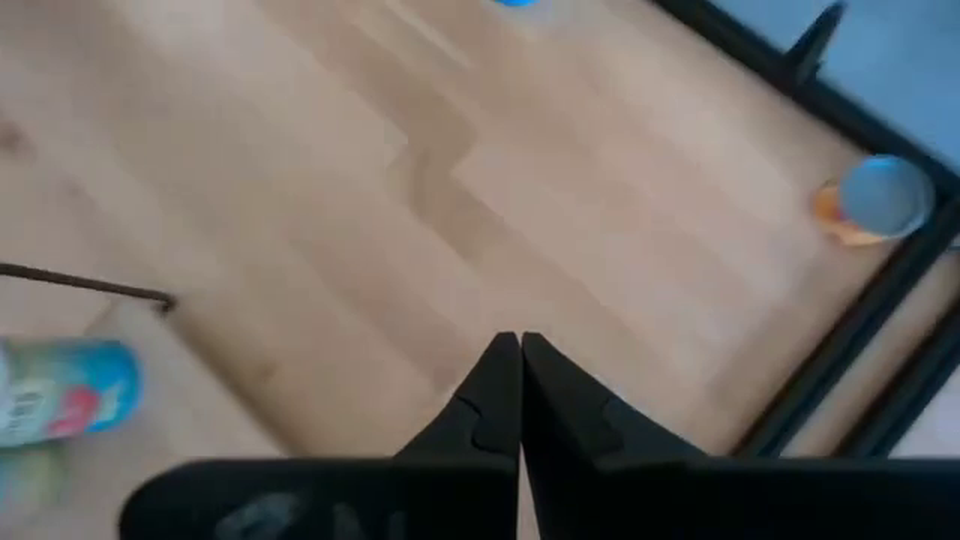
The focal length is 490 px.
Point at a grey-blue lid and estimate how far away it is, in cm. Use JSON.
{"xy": [885, 188], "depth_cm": 36.6}
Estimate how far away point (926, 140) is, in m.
0.395
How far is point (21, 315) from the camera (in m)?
0.426
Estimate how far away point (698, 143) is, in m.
0.415
